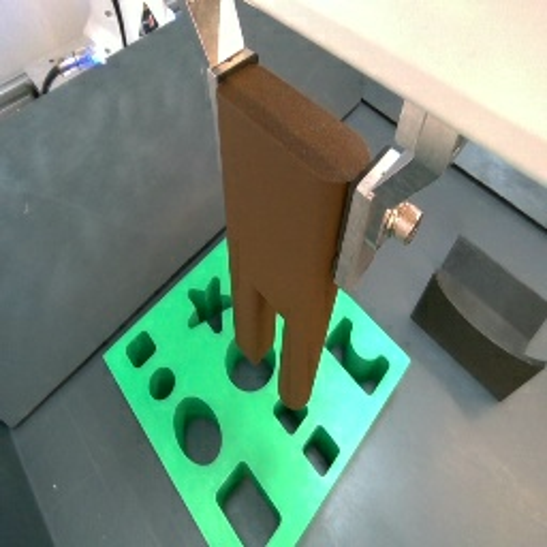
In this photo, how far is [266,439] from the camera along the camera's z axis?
1.066 feet

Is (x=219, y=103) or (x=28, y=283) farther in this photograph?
(x=28, y=283)

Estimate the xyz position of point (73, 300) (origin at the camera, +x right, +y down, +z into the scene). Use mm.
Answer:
(-231, 22, 397)

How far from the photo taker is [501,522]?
0.34m

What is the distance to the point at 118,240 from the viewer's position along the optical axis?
0.42 metres

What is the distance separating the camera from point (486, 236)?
0.51 meters

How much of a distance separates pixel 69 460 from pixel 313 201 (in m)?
0.38

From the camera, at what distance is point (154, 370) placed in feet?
1.17

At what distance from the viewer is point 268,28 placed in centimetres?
49.1

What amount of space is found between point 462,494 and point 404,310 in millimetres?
170

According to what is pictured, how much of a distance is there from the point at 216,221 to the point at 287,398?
0.33 meters

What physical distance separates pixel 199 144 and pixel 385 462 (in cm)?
38.0

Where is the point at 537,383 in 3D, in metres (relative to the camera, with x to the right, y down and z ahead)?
(0.326, 0.098, 0.400)

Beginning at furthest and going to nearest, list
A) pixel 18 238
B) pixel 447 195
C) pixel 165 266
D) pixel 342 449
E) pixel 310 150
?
pixel 447 195
pixel 165 266
pixel 18 238
pixel 342 449
pixel 310 150

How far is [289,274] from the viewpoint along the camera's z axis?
0.16 meters

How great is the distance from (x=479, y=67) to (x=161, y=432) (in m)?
0.33

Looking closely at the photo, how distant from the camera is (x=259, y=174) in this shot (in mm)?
137

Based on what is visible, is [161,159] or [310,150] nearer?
[310,150]

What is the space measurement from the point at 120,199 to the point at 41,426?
0.22m

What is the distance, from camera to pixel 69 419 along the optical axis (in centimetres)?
38.7

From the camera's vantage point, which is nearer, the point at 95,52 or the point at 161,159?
the point at 161,159

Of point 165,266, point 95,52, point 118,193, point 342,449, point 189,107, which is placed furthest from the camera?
point 95,52

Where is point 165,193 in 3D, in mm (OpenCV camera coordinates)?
(-136, -83, 450)
